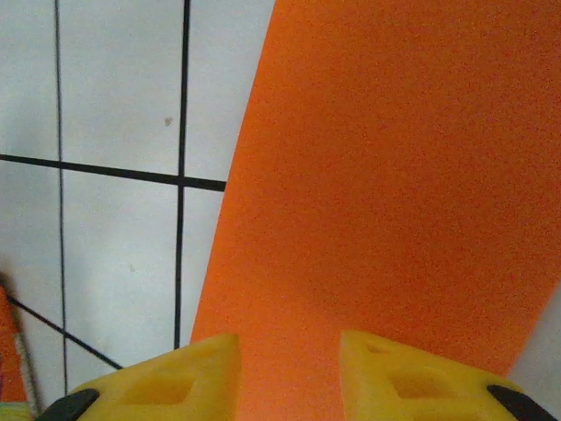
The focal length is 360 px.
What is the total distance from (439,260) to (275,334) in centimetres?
6.0

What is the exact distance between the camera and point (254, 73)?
0.403 feet

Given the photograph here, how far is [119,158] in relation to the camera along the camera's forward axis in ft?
0.56

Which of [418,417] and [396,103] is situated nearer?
[418,417]

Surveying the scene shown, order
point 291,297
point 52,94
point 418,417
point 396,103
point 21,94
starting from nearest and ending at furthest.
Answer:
point 418,417, point 396,103, point 291,297, point 52,94, point 21,94

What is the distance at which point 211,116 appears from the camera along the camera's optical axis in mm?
135

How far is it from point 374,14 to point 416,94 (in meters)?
0.03

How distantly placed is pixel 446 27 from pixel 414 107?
19 millimetres

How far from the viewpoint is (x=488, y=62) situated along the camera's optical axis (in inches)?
3.28

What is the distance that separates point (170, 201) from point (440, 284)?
0.11 metres

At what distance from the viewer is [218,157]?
135mm

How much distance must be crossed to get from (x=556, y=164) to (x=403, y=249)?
3.9 centimetres

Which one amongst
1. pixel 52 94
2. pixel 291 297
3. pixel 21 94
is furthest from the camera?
pixel 21 94

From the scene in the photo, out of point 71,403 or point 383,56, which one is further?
point 383,56

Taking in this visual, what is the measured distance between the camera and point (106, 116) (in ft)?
0.57

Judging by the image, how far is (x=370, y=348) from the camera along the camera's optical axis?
78mm

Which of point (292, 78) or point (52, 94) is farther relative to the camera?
point (52, 94)

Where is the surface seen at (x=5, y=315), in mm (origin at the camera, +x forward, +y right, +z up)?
(243, -187, -72)

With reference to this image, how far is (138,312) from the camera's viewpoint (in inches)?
6.74

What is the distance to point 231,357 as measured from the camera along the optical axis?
81 millimetres

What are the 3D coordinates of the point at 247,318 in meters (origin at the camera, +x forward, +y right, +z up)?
(0.129, -0.012, -0.039)

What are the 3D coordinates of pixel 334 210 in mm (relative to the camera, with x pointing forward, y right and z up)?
(108, 16, 0)

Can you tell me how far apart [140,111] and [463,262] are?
139mm
